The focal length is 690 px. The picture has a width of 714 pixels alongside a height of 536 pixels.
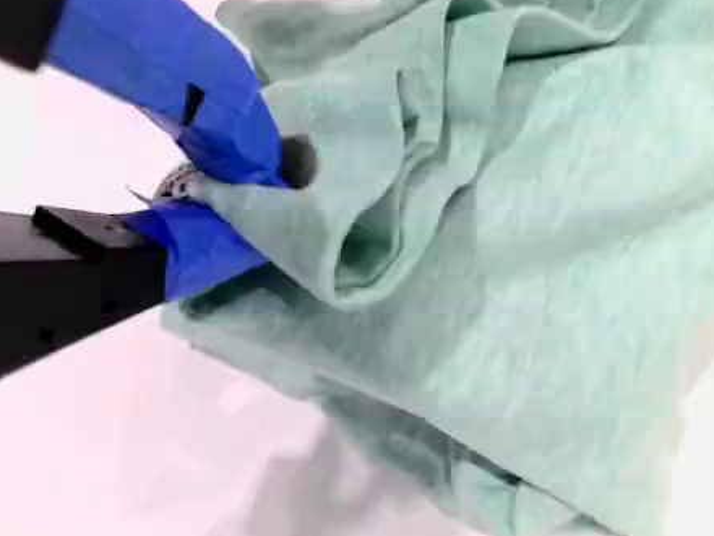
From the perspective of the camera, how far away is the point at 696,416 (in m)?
0.138

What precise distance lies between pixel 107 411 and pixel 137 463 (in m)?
0.022

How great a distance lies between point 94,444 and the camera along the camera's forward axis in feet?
0.753

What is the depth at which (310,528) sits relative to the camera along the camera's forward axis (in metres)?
0.183

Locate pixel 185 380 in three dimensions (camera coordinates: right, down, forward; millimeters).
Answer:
(-51, 37, 210)

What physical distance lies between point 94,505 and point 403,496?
11.4cm

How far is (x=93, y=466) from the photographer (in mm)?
229

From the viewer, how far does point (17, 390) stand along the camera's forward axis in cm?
25.3

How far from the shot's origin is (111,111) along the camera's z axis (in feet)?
0.776

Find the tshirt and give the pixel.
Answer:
(568, 280)

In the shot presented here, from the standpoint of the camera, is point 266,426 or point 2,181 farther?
point 2,181

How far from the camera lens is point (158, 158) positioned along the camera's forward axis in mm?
222

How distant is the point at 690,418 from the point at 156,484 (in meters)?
0.151

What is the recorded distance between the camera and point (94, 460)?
0.752 ft

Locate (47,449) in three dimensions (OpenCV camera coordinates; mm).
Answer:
(-105, 68, 242)

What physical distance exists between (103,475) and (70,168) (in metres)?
0.115
